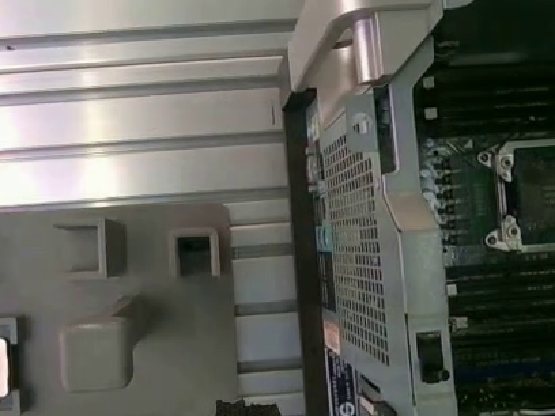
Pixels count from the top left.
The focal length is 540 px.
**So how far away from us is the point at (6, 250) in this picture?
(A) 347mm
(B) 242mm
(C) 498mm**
A

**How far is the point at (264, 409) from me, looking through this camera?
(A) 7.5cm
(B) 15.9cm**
B

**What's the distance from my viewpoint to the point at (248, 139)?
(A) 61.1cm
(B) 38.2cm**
B

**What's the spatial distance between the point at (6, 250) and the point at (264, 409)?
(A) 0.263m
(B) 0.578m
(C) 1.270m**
A

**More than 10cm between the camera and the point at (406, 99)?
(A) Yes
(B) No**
A

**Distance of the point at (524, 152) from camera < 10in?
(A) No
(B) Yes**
A

